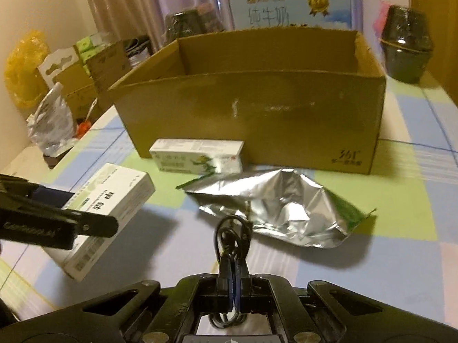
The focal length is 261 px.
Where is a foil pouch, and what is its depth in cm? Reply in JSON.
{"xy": [284, 205], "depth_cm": 23.3}
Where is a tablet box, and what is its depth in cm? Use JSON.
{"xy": [112, 191], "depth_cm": 23.0}
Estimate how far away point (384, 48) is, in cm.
42.0
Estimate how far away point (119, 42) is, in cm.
118.9
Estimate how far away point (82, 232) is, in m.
0.17
